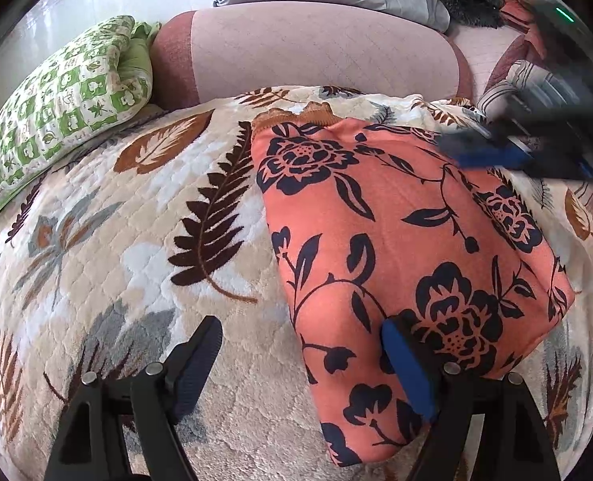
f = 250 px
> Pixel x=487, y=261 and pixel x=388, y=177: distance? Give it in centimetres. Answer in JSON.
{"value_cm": 8}
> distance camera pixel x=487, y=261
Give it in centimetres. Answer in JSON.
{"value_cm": 11}
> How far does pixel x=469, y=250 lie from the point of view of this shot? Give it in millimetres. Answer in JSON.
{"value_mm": 117}
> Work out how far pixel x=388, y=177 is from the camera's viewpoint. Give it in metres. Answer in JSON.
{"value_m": 0.15}
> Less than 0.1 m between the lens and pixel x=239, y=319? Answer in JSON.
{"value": false}
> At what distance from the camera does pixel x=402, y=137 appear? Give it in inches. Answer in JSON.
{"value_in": 8}
